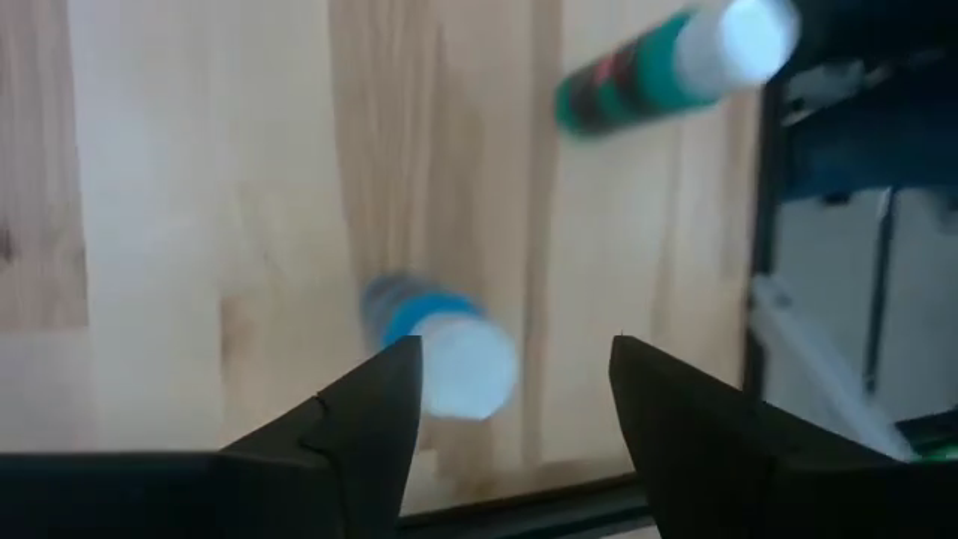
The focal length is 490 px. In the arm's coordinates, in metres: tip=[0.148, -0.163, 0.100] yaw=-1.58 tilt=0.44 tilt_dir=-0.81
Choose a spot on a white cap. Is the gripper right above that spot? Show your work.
White cap: at (470, 358)
Where the gripper would land: (485, 337)
Error right in the image ~ -0.005 m
Error up in the image ~ -0.006 m
Image right, in the arm's axes = (cos(yaw), sin(yaw)) = (cos(-1.58), sin(-1.58)) = (-0.009, -1.000)
Image up, in the arm's axes = (-sin(yaw), cos(yaw)) = (1.000, -0.009)
Move = error right * image right + error up * image up = -0.005 * (-0.009, -1.000) + (-0.006) * (1.000, -0.009) = (-0.006, 0.005) m
Goal = tip + move = (0.148, -0.163) + (-0.006, 0.005) = (0.142, -0.158) m
Length of the move = sqrt((-0.006)**2 + 0.005**2) = 0.008 m
Lined up (within 0.02 m)? 0.008 < 0.02, so yes
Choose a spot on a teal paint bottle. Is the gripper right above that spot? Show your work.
Teal paint bottle: at (716, 50)
Where the gripper would land: (485, 337)
Error right in the image ~ 0.072 m
Error up in the image ~ 0.086 m
Image right, in the arm's axes = (cos(yaw), sin(yaw)) = (cos(-1.58), sin(-1.58)) = (-0.009, -1.000)
Image up, in the arm's axes = (-sin(yaw), cos(yaw)) = (1.000, -0.009)
Move = error right * image right + error up * image up = 0.072 * (-0.009, -1.000) + 0.086 * (1.000, -0.009) = (0.085, -0.073) m
Goal = tip + move = (0.148, -0.163) + (0.085, -0.073) = (0.233, -0.236) m
Length of the move = sqrt(0.085**2 + (-0.073)**2) = 0.112 m
Lined up (within 0.02 m)? 0.112 >= 0.02, so no
